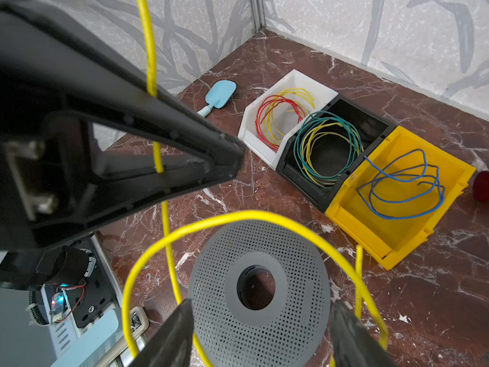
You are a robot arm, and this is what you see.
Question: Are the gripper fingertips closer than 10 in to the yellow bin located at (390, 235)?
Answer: No

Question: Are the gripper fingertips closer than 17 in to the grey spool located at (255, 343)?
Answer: Yes

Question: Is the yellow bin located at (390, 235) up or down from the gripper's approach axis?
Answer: Down

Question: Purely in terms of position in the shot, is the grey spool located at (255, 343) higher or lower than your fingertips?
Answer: Lower

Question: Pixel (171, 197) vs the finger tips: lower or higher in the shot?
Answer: Higher

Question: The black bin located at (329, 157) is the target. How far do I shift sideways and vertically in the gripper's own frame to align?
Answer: Right by 5.9 in / down by 3.0 in

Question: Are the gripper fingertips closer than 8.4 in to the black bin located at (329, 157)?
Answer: No

